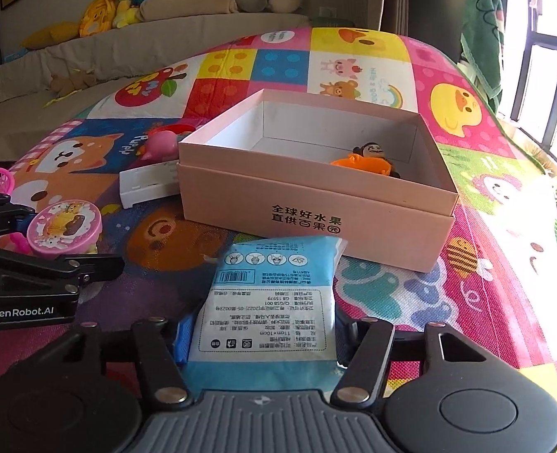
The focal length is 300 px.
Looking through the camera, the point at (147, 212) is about 25.8 centimeters away.
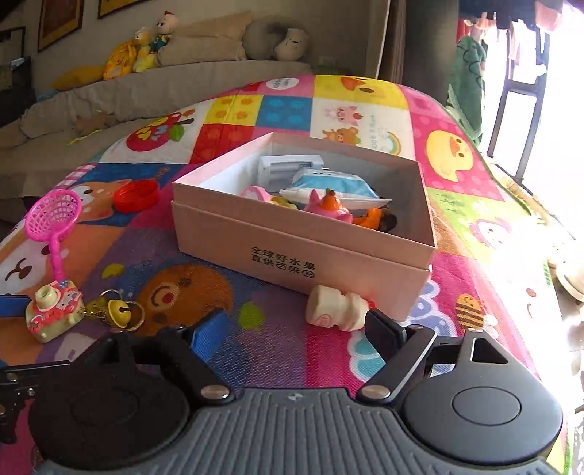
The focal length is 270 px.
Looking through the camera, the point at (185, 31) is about 100.5 centimeters away.
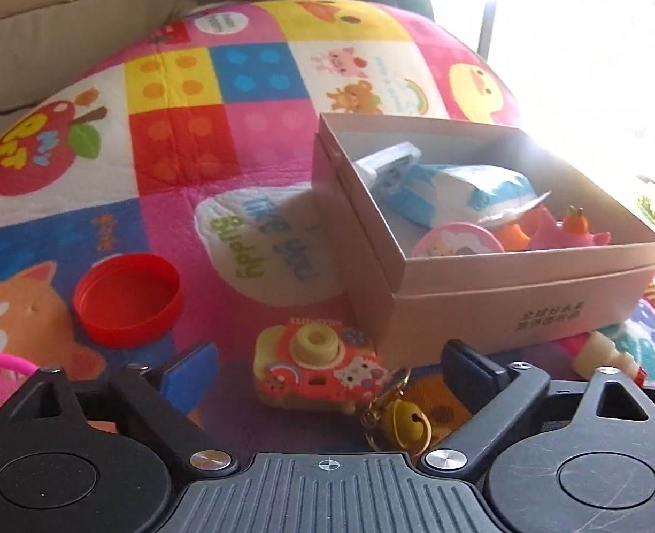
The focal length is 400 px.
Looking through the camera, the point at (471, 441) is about 6.7 centimeters away.
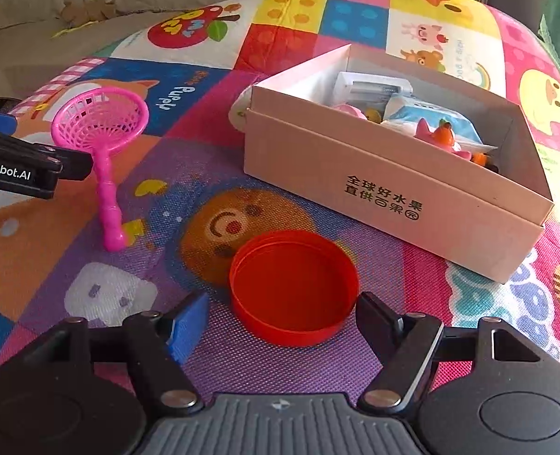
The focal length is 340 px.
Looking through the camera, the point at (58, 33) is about 96.3 centimeters away.
